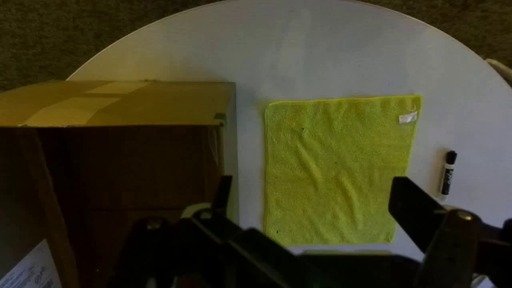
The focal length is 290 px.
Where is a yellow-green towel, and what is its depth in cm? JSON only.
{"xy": [339, 167], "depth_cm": 64.0}
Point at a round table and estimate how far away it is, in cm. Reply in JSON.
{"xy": [320, 52], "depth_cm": 54.8}
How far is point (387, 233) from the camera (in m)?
0.709
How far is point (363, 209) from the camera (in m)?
0.682
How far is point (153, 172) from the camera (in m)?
0.622
